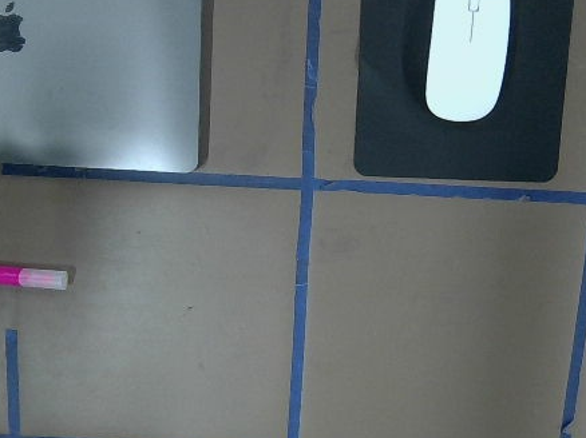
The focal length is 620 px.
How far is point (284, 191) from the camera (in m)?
0.511
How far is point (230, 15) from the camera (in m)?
0.487
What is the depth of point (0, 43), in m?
0.486
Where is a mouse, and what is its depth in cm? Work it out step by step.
Location: (467, 54)
Edge pixels: (431, 41), (508, 48)
Apparent span = √((508 − 431)² + (48 − 41)²) = 77 px
Real span ≈ 5.9 cm
Distance from the camera = focal length × real span / apparent span = 620 × 5.9 / 77 = 47.5 cm
